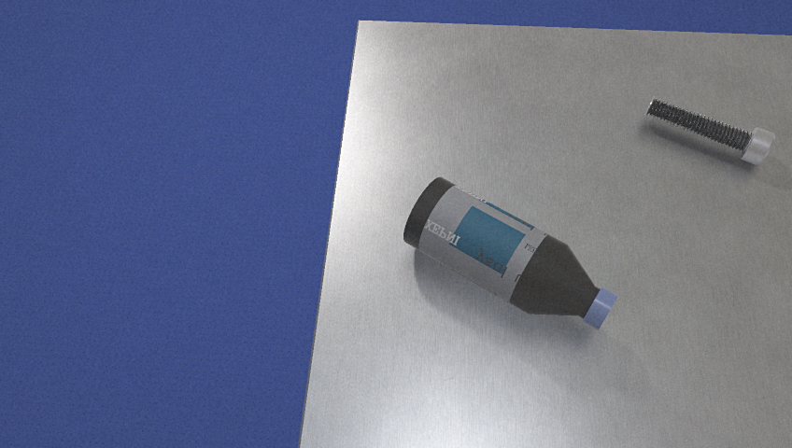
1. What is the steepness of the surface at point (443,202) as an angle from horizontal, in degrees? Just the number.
5
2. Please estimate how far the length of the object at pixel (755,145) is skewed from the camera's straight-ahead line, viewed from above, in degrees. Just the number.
59
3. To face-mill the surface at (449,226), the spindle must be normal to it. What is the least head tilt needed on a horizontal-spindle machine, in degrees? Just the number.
58
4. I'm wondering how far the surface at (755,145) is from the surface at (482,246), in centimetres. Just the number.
28
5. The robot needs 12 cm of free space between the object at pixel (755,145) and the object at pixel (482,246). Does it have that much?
yes
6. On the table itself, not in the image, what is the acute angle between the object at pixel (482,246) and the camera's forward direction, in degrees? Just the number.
54
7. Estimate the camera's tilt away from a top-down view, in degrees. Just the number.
32
